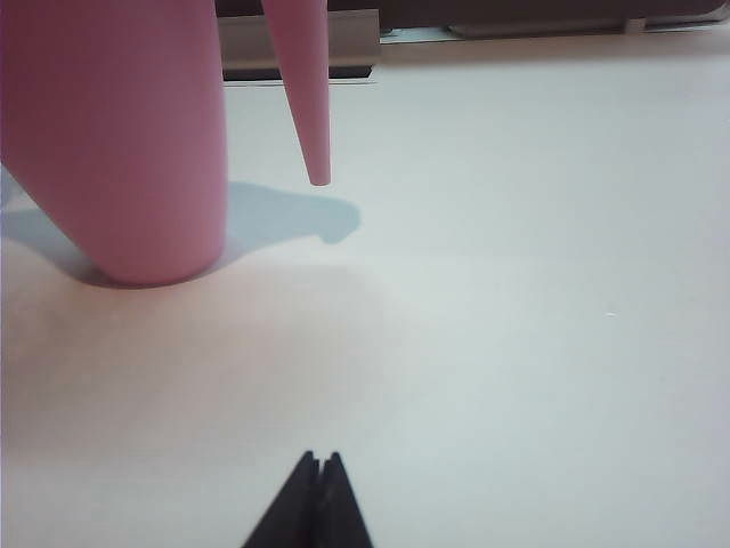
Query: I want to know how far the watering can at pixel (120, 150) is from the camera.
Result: 0.262 m
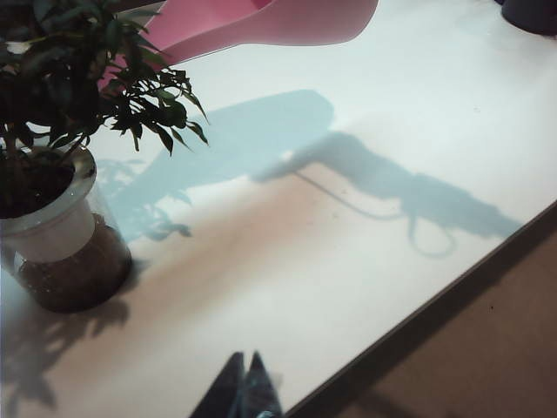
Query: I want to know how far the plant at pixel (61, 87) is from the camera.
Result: 0.214 m
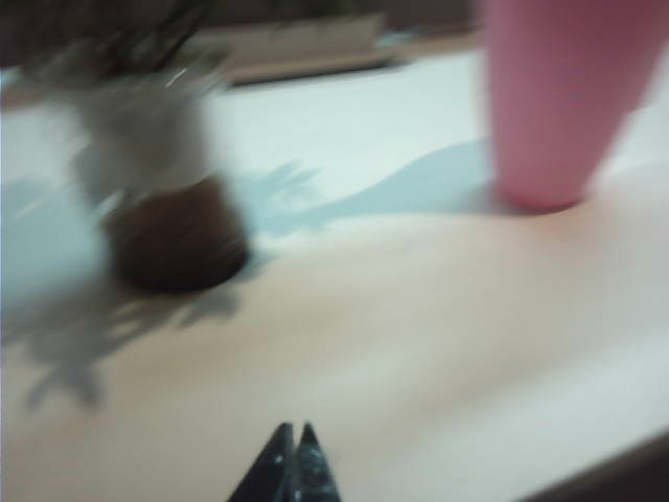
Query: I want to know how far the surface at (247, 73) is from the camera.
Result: 0.701 m
